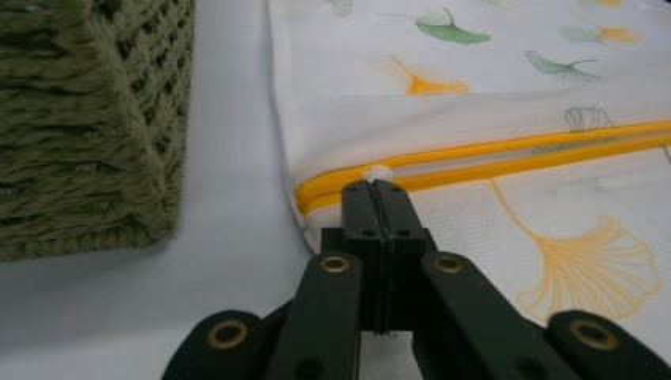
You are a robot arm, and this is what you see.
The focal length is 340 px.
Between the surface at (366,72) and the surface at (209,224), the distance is 0.125 m.
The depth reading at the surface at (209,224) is 0.116 m.
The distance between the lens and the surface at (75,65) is 0.062 m.
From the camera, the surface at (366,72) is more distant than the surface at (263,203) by 0.068 m.
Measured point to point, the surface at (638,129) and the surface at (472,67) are 0.094 m apart.
